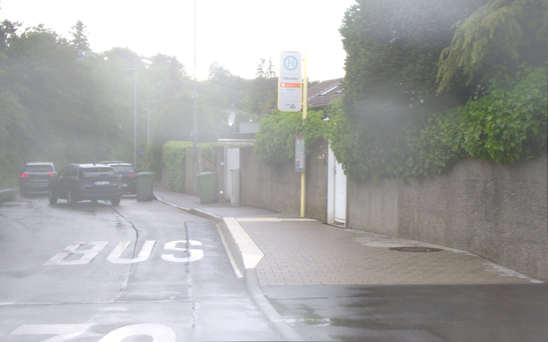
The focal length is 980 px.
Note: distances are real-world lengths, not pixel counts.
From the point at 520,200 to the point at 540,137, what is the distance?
4.02 ft

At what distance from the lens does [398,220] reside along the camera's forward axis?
647 inches

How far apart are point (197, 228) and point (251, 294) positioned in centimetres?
1018

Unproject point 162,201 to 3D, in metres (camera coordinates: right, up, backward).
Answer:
(-3.84, -1.20, -34.16)

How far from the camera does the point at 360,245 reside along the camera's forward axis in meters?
14.6

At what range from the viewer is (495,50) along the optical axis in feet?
38.6

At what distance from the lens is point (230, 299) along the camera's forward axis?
10.5 meters

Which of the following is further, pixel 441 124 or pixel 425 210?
pixel 425 210

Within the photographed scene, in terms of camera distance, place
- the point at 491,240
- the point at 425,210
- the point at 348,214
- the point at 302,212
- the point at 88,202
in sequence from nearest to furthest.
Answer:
the point at 491,240 → the point at 425,210 → the point at 348,214 → the point at 302,212 → the point at 88,202

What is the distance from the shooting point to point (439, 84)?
13.7 meters

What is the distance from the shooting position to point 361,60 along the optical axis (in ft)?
48.8

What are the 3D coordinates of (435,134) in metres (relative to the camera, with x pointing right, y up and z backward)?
(2.35, 0.47, -14.11)

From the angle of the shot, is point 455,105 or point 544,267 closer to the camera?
point 544,267

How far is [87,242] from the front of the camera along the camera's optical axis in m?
17.4

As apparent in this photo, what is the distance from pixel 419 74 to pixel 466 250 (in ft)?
8.36

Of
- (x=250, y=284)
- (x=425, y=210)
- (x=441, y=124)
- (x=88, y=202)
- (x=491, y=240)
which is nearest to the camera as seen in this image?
(x=250, y=284)

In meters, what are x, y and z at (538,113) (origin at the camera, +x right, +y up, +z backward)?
(3.04, 0.61, -11.18)

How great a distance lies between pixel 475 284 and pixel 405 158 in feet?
15.4

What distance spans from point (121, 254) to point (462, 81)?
18.9 ft

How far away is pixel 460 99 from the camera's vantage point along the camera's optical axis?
48.6 feet

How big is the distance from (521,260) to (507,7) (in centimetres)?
311

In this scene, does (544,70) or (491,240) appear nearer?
(544,70)

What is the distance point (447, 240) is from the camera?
14396mm
